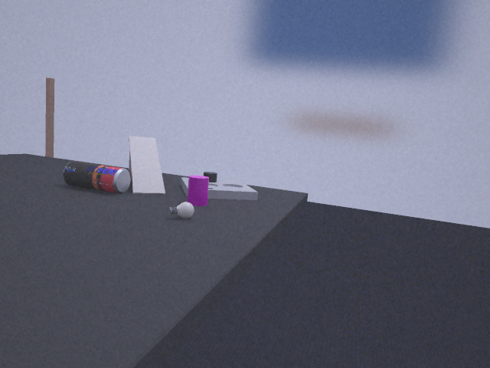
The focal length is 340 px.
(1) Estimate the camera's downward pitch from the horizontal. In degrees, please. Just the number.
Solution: 8
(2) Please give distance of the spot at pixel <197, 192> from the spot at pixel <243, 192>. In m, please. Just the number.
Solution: 0.138
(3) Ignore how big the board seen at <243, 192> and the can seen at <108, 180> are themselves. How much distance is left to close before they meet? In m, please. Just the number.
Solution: 0.118
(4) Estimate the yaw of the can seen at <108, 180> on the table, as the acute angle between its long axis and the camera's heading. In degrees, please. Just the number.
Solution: 73
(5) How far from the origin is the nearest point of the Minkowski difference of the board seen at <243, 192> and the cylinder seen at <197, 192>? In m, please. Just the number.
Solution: 0.041
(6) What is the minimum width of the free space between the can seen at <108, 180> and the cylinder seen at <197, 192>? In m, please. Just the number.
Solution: 0.139
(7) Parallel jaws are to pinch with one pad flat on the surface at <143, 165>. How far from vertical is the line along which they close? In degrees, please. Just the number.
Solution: 28
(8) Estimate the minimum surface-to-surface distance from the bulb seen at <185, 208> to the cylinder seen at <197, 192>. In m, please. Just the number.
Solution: 0.084
